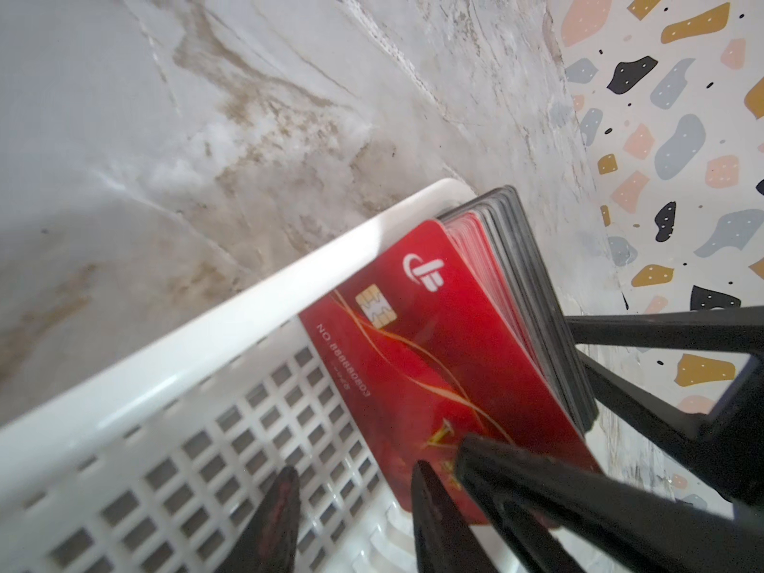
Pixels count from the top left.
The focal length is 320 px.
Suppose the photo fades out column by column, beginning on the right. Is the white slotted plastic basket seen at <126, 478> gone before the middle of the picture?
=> No.
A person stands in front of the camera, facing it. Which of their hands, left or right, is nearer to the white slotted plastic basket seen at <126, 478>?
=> Right.
